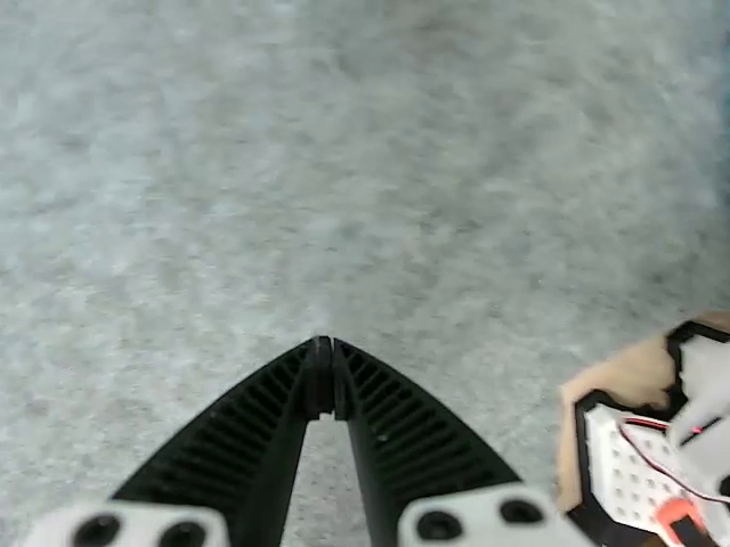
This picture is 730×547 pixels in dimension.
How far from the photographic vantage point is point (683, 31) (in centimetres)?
21.2

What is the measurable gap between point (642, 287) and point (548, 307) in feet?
0.14

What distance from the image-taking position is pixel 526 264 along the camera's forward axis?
0.24 m

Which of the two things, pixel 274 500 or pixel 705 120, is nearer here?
pixel 274 500

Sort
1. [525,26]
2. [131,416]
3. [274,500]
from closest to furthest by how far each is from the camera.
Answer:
[274,500]
[525,26]
[131,416]

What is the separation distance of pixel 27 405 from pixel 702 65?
1.144 ft

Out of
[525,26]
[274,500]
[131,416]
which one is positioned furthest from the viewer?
[131,416]

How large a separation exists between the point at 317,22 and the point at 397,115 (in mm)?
50

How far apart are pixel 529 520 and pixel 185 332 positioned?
20.6 cm

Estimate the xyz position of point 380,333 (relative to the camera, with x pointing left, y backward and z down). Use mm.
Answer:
(-14, -248, 32)

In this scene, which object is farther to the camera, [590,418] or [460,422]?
[590,418]

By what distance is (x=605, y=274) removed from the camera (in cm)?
23.6

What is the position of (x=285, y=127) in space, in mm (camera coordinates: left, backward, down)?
(28, -227, -61)

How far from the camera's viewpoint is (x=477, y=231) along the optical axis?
23.4 cm

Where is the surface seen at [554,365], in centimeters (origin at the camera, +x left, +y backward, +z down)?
(-9.7, -24.7, 4.6)

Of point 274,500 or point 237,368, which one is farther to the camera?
point 237,368

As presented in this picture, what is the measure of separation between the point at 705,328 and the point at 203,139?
242 mm

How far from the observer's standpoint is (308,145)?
0.23 metres

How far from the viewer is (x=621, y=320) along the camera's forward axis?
241mm

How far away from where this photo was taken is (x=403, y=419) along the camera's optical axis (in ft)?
0.32

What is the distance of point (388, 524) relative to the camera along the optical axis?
0.08 metres

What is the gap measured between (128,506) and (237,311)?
0.17m

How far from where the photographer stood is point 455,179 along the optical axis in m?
0.23
